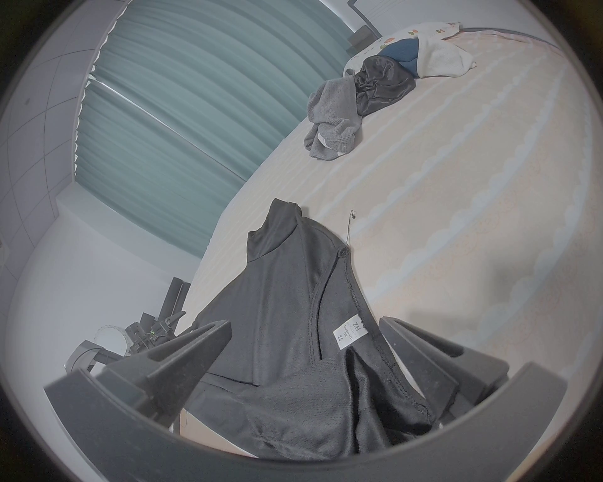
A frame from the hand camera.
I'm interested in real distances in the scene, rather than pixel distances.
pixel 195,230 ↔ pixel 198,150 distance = 45.3 in
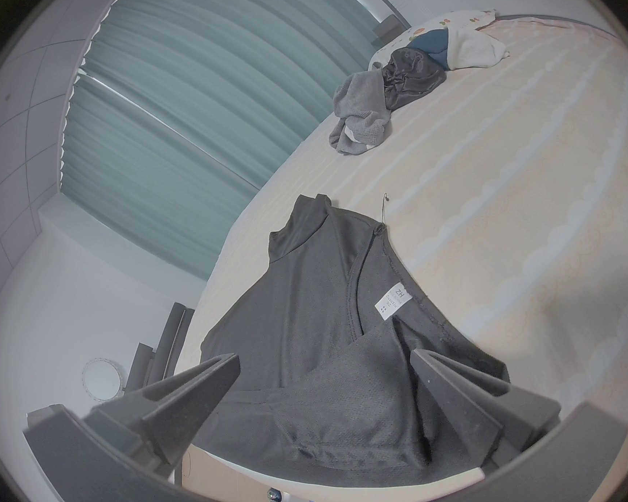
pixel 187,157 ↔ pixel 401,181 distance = 74.2 in
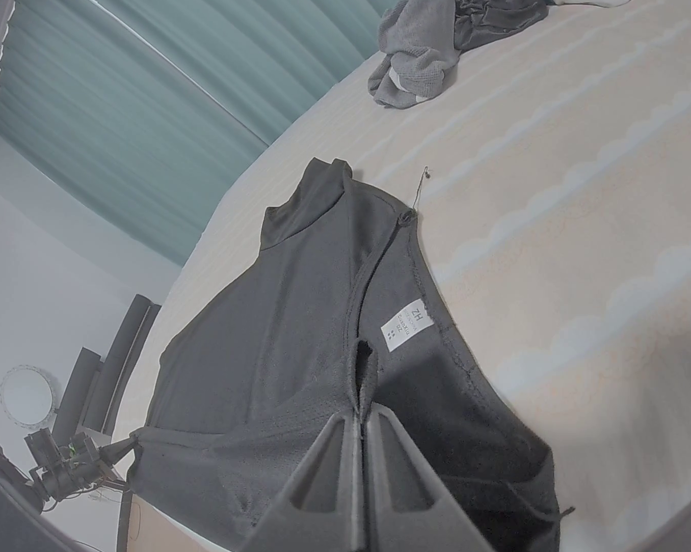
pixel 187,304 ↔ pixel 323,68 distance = 54.3 in
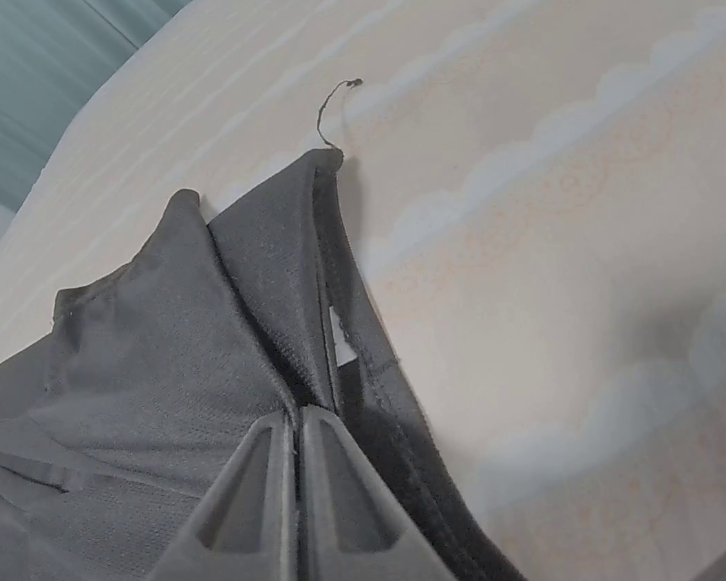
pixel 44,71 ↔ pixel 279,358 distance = 79.6 in
